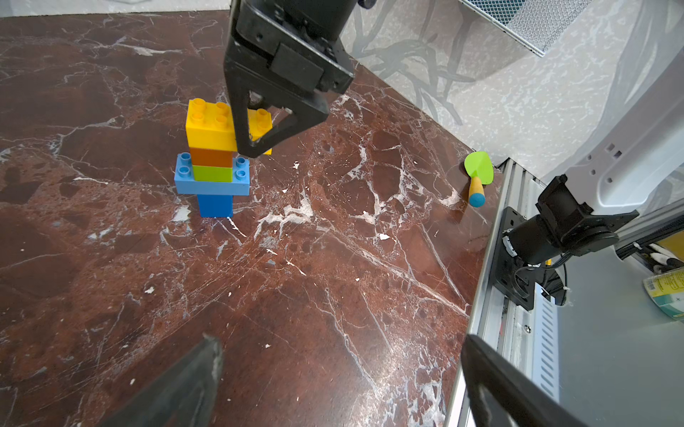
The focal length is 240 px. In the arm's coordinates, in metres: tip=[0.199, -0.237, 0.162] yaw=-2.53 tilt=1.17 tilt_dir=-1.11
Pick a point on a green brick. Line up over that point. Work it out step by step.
Green brick: at (212, 174)
Spot straight below the gripper: (282, 384)
Error right in the image ≈ -0.096 m
Error up in the image ≈ 0.140 m
Image right, in the arm's axes = (cos(yaw), sin(yaw)) = (cos(-2.53), sin(-2.53)) = (-0.819, -0.574)
Image up, in the arm's axes = (-sin(yaw), cos(yaw)) = (0.574, -0.819)
Move = error right · image right + error up · image up = -0.096 · (-0.819, -0.574) + 0.140 · (0.574, -0.819) = (0.159, -0.060) m
New position = tip + move = (0.199, -0.237) + (0.159, -0.060) = (0.358, -0.297) m
Distance to move = √(0.159² + (-0.060)²) = 0.170 m
Lined up before the move (within 0.02 m)? 0.170 ≥ 0.02, so no
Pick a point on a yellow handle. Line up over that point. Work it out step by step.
Yellow handle: at (476, 194)
Spot straight below the gripper: (282, 384)
Error right in the image ≈ 0.288 m
Error up in the image ≈ 0.263 m
Image right, in the arm's axes = (cos(yaw), sin(yaw)) = (cos(-2.53), sin(-2.53)) = (-0.819, -0.574)
Image up, in the arm's axes = (-sin(yaw), cos(yaw)) = (0.574, -0.819)
Move = error right · image right + error up · image up = 0.288 · (-0.819, -0.574) + 0.263 · (0.574, -0.819) = (-0.085, -0.381) m
New position = tip + move = (0.199, -0.237) + (-0.085, -0.381) = (0.114, -0.618) m
Distance to move = √((-0.085)² + (-0.381)²) = 0.390 m
Lined up before the move (within 0.02 m)? 0.390 ≥ 0.02, so no
